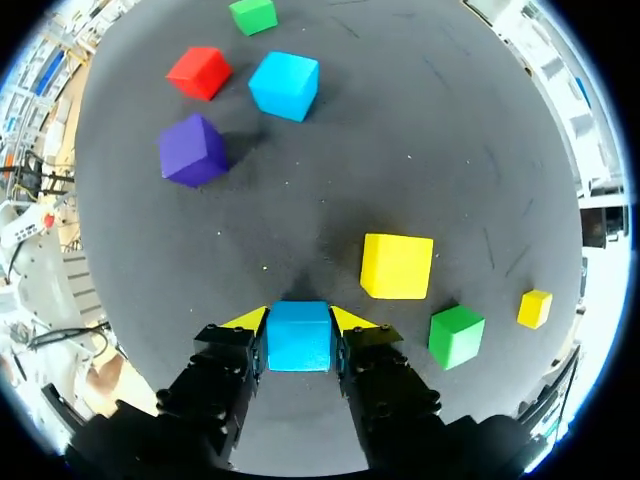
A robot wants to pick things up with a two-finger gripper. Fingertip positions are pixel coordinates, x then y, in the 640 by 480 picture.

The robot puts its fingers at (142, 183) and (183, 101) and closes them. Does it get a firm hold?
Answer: No

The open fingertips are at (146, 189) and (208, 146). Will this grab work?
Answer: No

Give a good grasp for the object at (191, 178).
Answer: [[173, 203], [222, 111]]

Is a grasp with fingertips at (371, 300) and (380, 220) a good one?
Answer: Yes

